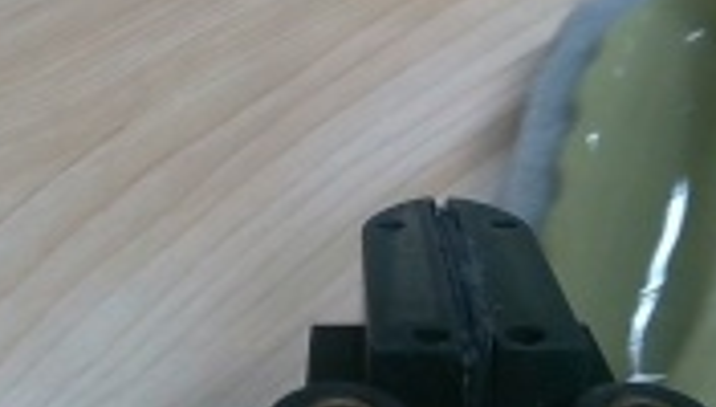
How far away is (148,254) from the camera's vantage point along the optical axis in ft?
0.59

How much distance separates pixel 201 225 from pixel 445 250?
0.09 metres

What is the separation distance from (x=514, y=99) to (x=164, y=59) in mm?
82

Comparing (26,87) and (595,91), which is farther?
(26,87)

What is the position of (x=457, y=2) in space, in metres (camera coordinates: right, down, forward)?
(0.025, -0.050, 0.222)

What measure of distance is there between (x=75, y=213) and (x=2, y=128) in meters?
0.03

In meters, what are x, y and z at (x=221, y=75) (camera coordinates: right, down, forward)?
(-0.032, -0.030, 0.208)

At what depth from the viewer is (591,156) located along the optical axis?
163 mm

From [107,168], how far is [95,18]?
4.6 cm

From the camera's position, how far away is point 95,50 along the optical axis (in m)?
0.21

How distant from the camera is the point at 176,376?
165 mm

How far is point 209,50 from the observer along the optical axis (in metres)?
0.21

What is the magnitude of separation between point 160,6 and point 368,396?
165 mm

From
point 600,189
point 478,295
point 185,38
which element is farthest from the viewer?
point 185,38

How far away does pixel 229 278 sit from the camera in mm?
177

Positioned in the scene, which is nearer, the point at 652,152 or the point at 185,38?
the point at 652,152

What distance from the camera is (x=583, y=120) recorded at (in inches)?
6.60

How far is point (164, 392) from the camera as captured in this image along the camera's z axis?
163 mm

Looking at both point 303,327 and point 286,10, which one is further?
point 286,10

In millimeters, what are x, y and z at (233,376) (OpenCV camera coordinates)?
(-23, 33, 165)

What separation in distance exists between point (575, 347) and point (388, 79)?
133 millimetres

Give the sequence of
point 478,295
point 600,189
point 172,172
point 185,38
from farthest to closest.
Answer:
point 185,38, point 172,172, point 600,189, point 478,295

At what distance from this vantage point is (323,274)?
17.8 cm
